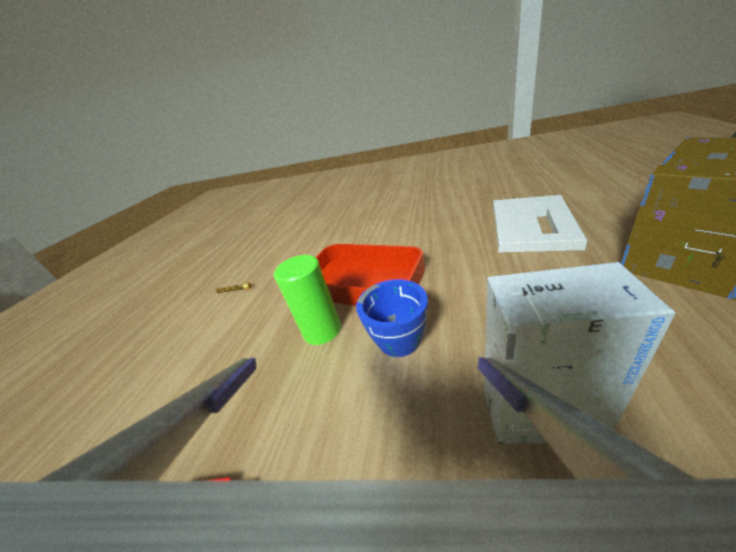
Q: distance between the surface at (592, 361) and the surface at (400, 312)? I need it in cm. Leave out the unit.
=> 13.5
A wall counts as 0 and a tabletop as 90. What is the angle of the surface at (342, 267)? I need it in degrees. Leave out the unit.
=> 90
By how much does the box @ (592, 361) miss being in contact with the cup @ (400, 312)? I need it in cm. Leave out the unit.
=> 4.6
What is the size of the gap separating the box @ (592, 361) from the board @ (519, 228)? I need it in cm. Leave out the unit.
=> 15.1
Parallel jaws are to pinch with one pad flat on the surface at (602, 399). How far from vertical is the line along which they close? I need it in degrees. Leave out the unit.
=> 90
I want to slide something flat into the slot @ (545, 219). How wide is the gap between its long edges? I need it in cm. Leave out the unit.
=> 1.4
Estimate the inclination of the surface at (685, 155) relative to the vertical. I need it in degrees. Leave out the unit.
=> 90
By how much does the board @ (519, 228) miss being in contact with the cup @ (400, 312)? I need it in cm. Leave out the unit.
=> 12.5
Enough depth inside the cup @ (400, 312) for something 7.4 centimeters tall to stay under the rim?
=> No.
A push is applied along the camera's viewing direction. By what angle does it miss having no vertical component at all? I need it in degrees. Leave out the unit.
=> 34
